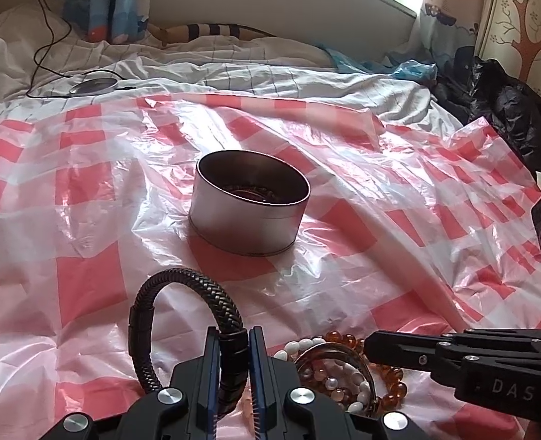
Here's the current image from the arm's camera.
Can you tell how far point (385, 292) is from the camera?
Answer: 24.3 cm
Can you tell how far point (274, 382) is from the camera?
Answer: 8.2 cm
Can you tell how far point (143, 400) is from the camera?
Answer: 6.6 cm
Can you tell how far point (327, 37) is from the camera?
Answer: 109.0 cm
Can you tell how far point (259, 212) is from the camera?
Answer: 22.1 cm
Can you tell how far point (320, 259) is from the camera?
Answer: 25.5 cm
